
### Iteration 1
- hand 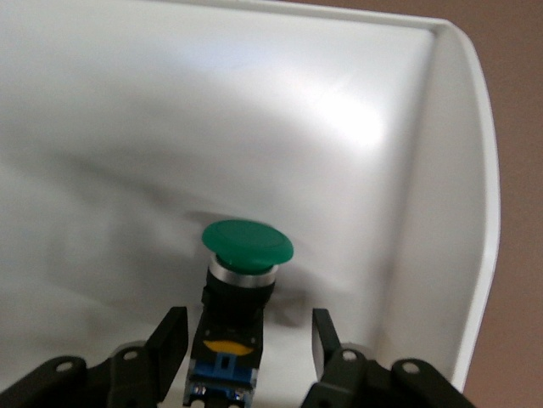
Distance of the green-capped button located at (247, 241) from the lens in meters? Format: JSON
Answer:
{"result_m": 0.142}
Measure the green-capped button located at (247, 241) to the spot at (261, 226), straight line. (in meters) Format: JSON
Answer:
{"result_m": 0.018}
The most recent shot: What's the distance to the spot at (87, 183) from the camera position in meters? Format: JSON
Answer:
{"result_m": 0.153}
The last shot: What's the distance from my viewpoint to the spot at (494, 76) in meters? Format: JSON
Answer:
{"result_m": 0.216}

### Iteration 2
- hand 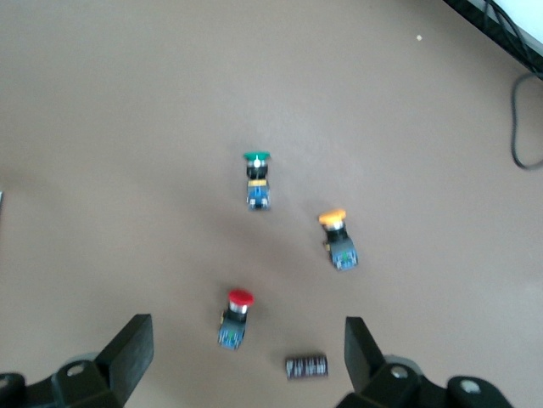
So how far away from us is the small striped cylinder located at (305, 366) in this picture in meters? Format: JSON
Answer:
{"result_m": 0.482}
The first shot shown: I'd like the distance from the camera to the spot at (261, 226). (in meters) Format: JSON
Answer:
{"result_m": 0.158}
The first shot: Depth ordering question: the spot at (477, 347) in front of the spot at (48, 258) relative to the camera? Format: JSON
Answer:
{"result": false}
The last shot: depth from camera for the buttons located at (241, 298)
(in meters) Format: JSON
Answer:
{"result_m": 0.476}
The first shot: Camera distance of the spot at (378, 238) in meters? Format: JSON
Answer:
{"result_m": 0.163}
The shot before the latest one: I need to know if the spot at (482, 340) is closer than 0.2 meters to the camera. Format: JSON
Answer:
{"result": false}
